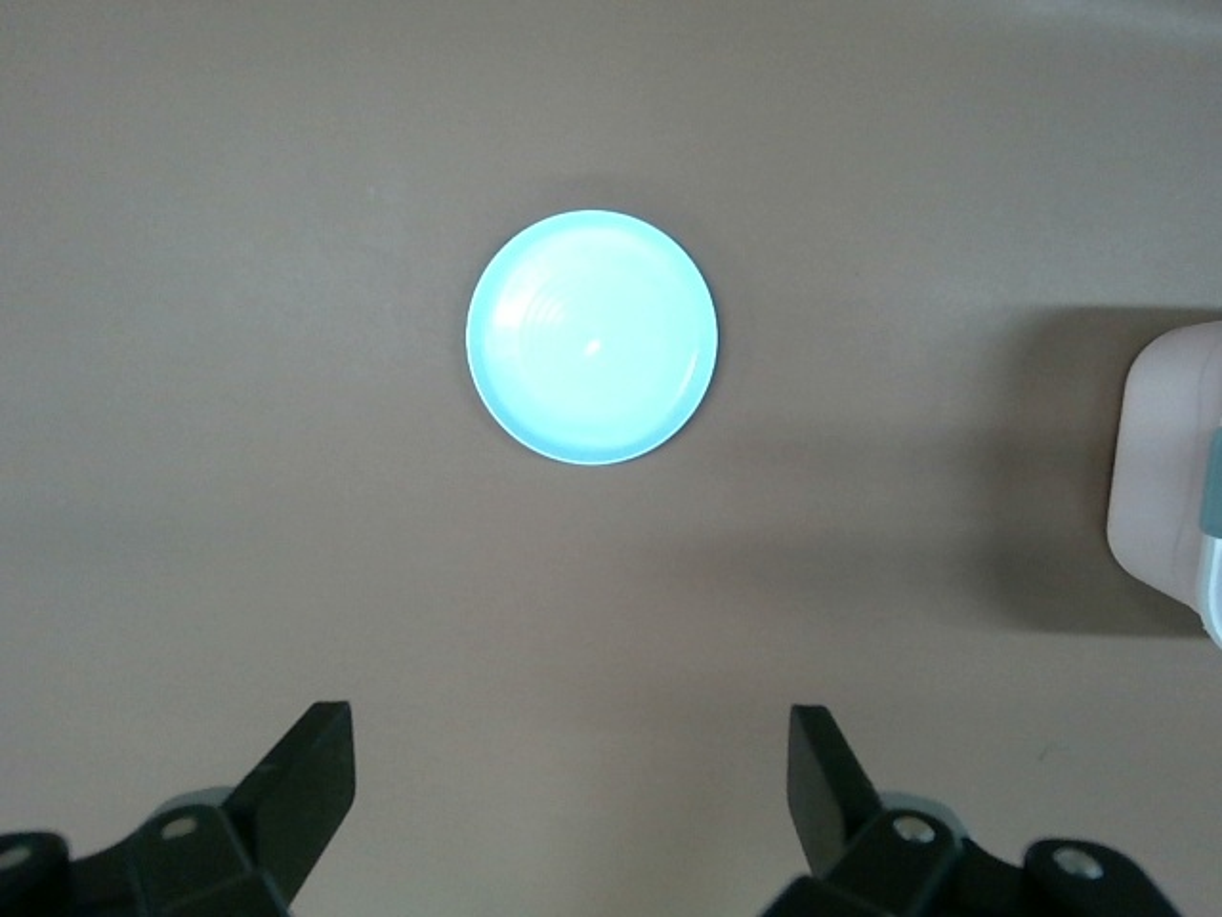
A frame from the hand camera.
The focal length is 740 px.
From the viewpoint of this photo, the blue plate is 55.9 cm away.
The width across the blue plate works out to 18.7 cm.
